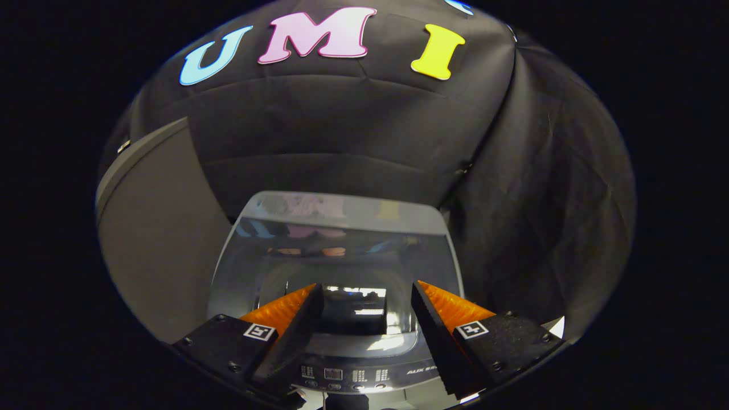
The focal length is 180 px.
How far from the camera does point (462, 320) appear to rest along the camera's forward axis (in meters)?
0.077

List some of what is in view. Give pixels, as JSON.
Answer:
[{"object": "control strip", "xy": [347, 376]}, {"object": "drum", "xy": [353, 310]}, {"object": "flat grey panel", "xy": [154, 250]}]
